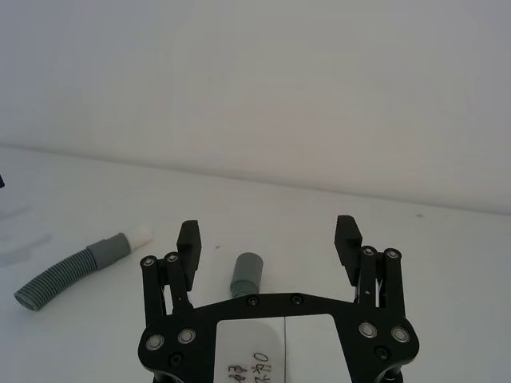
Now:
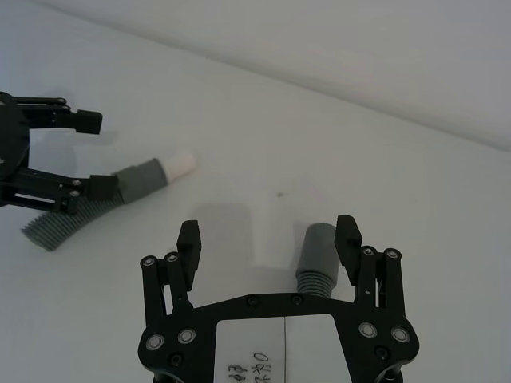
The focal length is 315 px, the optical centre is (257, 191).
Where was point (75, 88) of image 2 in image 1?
[51, 199]
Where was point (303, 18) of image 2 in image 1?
[220, 137]
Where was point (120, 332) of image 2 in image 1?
[99, 357]
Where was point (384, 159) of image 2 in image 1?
[288, 218]
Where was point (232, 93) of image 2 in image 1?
[175, 190]
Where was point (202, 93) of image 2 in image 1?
[152, 192]
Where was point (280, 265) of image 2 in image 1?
[219, 293]
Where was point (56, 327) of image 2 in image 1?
[44, 363]
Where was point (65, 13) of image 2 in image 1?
[39, 150]
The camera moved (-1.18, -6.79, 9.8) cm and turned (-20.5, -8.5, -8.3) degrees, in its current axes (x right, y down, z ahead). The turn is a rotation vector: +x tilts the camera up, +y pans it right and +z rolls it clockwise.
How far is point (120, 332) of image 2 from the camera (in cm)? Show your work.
Match in image 1: (99, 357)
Lens distortion: small
With the camera's turn undone = (99, 357) rotated by (20.5, 8.5, 8.3) degrees = (155, 209)
Parallax in y = 209 - 332 = -123 px
Pixels from centre = 209 - 191 = 18 px
Depth = (focal length * move down - pixels from centre * move ahead) / parallax = (315 * (-6.79) - 18 * 9.8) / (-123) = (-2138.85 - 176.4) / (-123) = -2315.25 / (-123) = 18.8 cm
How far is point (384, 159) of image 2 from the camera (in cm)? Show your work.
Match in image 1: (288, 218)
Lens distortion: small
With the camera's turn undone = (288, 218) rotated by (20.5, 8.5, 8.3) degrees = (342, 111)
Parallax in y = 111 - 159 = -48 px
Pixels from centre = 111 - 191 = -80 px
Depth = (focal length * move down - pixels from centre * move ahead) / parallax = (315 * (-6.79) - (-80) * 9.8) / (-48) = (-2138.85 - (-784)) / (-48) = -1354.85 / (-48) = 28.2 cm
